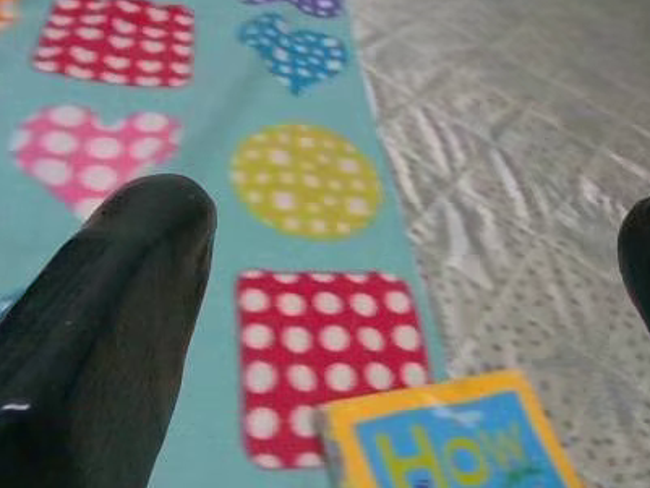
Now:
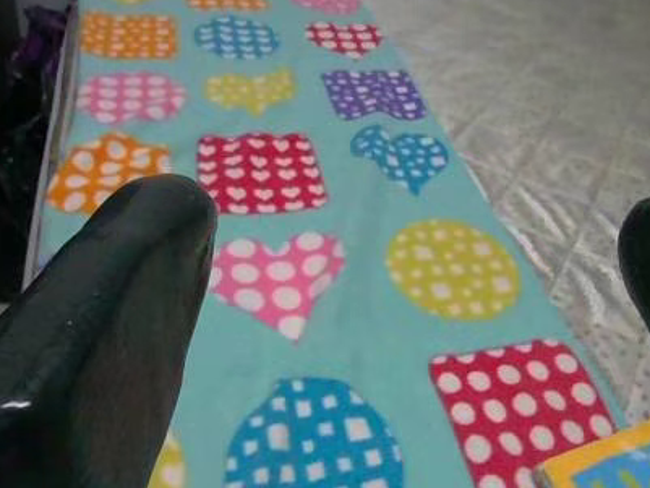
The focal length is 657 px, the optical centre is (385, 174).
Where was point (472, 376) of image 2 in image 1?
[284, 298]
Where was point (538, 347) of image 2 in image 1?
[373, 280]
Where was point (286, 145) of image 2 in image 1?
[163, 15]
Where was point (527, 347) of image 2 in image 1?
[360, 278]
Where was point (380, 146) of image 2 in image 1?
[270, 37]
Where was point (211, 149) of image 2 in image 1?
[72, 4]
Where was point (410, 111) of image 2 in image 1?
[324, 8]
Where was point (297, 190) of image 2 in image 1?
[158, 65]
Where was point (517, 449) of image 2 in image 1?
[307, 385]
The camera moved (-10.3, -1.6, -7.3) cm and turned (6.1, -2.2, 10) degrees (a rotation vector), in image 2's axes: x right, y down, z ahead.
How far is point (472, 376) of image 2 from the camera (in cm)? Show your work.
Match in image 1: (284, 298)
Lens distortion: small
Without the rotation = (284, 298) rotated by (-6.1, 2.2, -10) degrees = (337, 385)
Parallax in x = 337 − 472 = -135 px
Pixels from centre = 337 − 385 = -48 px
Depth = (focal length × move right − pixels from centre × move ahead) / parallax = (657 × (-10.3) − (-48) × (-7.3)) / (-135) = (-6767.1 − 350.4) / (-135) = -7117.5 / (-135) = 52.7 cm
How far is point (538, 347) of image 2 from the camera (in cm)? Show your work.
Match in image 1: (373, 280)
Lens distortion: small
Without the rotation = (373, 280) rotated by (-6.1, 2.2, -10) degrees = (423, 351)
Parallax in x = 423 − 538 = -115 px
Pixels from centre = 423 − 385 = 38 px
Depth = (focal length × move right − pixels from centre × move ahead) / parallax = (657 × (-10.3) − 38 × (-7.3)) / (-115) = (-6767.1 − (-277.4)) / (-115) = -6489.7 / (-115) = 56.4 cm
